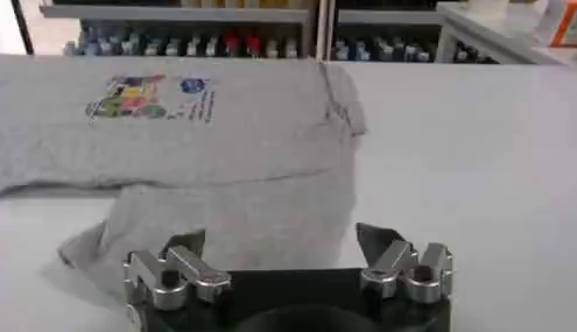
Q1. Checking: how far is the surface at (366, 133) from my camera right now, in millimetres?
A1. 429

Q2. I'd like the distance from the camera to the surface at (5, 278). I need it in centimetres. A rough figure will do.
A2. 24

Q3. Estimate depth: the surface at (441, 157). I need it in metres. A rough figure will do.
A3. 0.39

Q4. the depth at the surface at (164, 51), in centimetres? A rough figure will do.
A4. 142

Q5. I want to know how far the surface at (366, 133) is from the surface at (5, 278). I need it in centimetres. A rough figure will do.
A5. 34

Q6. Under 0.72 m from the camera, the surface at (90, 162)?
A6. Yes.

